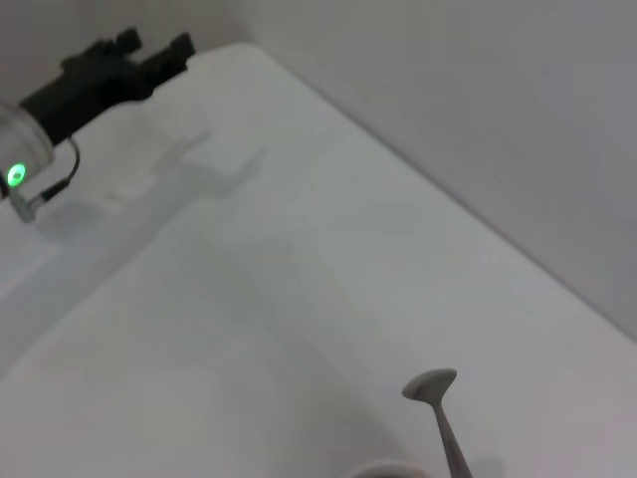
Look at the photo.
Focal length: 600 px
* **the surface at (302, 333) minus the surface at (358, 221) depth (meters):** -0.090
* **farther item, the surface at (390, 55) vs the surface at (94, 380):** surface at (390, 55)
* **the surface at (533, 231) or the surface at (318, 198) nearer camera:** surface at (533, 231)
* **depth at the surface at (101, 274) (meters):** 0.520
